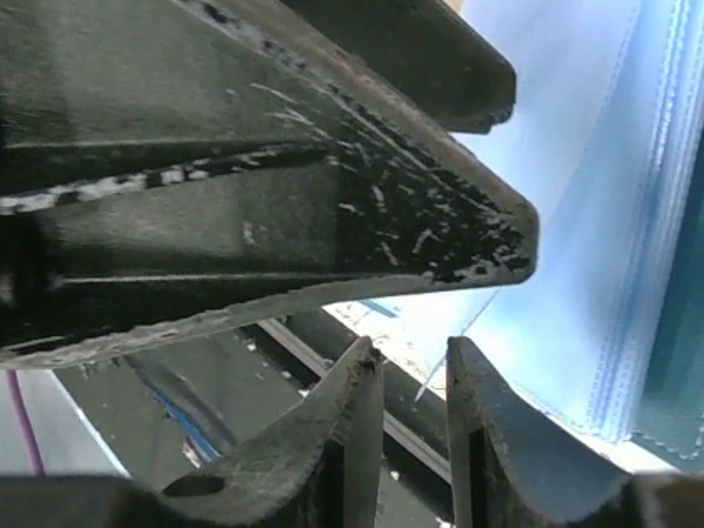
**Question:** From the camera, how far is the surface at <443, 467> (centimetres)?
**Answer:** It's roughly 22.2 cm from the lens.

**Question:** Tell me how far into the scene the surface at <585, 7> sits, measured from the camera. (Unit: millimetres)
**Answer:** 145 mm or so.

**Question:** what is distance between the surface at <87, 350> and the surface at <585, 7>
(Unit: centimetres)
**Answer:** It's about 11.5 cm.

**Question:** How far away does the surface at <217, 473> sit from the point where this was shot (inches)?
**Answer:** Around 3.2 in.

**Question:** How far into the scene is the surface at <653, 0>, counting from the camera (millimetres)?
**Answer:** About 132 mm.

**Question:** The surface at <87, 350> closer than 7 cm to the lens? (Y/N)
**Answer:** N

